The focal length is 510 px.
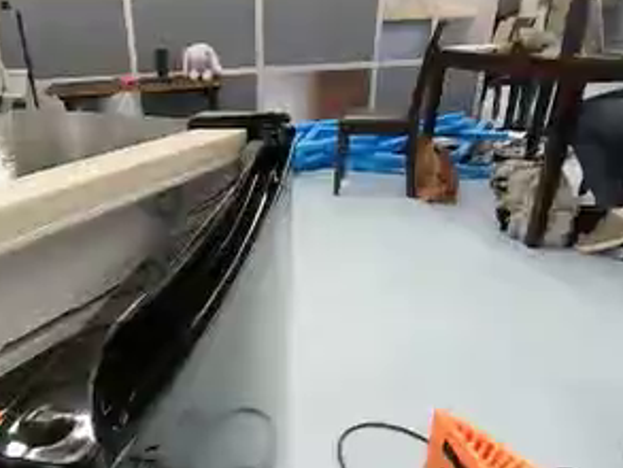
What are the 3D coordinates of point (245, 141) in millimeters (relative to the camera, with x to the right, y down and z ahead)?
(-67, -90, 520)

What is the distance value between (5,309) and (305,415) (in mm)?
1036

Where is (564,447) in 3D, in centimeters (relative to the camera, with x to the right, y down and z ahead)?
(61.3, 52.7, 127.8)

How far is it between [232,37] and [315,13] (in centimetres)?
61.1

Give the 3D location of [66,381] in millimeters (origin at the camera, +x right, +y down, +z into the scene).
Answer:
(-80, 48, 151)

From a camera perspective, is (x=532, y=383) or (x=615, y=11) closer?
(x=532, y=383)

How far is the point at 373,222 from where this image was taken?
9.298 feet

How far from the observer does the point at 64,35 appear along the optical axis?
313.2 cm

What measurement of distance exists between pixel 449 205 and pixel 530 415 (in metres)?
1.861

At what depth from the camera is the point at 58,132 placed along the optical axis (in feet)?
1.684

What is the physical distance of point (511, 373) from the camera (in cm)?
156.5

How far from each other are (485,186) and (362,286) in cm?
176.2

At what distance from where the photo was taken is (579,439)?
131.2cm

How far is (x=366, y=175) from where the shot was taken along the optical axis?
3.769 meters

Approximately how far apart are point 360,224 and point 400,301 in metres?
0.884

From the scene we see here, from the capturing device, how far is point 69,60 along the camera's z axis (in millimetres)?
3188

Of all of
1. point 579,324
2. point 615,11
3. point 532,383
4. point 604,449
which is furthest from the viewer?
point 615,11

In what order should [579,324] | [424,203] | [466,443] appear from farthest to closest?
[424,203] → [579,324] → [466,443]

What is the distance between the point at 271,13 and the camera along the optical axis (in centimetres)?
373.2

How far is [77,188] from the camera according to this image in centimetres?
33.0

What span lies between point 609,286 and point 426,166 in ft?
4.317

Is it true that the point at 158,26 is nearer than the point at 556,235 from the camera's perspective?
No

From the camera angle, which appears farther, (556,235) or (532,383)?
(556,235)
